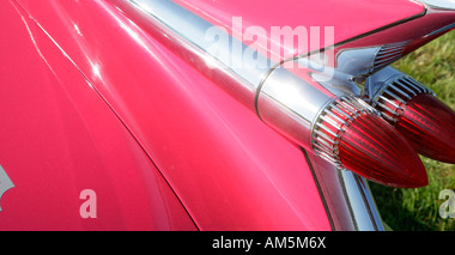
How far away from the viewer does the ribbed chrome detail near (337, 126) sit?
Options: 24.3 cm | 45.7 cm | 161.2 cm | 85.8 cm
85.8 cm

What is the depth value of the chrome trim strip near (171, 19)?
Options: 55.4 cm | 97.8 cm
97.8 cm

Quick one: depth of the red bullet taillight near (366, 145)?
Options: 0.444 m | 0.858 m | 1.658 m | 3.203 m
0.858 m

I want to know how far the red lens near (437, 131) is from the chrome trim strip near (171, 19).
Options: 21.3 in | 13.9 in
13.9 in

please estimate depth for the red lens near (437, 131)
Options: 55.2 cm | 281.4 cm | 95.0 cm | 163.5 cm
95.0 cm

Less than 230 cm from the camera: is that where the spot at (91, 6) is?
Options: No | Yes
Yes

